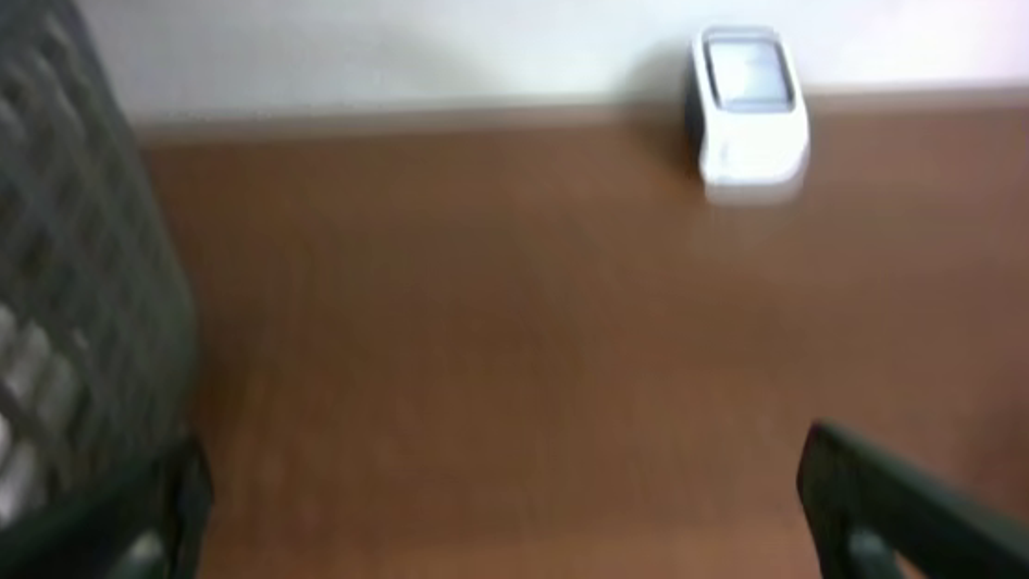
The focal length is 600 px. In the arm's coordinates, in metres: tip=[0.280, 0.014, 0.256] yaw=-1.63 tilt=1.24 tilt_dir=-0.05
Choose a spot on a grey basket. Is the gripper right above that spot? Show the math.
Grey basket: at (52, 295)
Going straight down, the gripper lands: below the image
Gap right in the image ≈ -0.185 m
Gap up in the image ≈ 0.111 m
Image right, in the arm's axes = (cos(yaw), sin(yaw)) = (cos(-1.63), sin(-1.63)) = (-0.059, -0.998)
Image up, in the arm's axes = (-sin(yaw), cos(yaw)) = (0.998, -0.059)
Move = gap right * image right + gap up * image up = -0.185 * (-0.059, -0.998) + 0.111 * (0.998, -0.059) = (0.122, 0.178) m
Target = tip + move = (0.280, 0.014) + (0.122, 0.178) = (0.402, 0.192) m
Length of the move = sqrt(0.122^2 + 0.178^2) = 0.216 m
Lined up (within 0.02 m)? 0.216 >= 0.02, so no
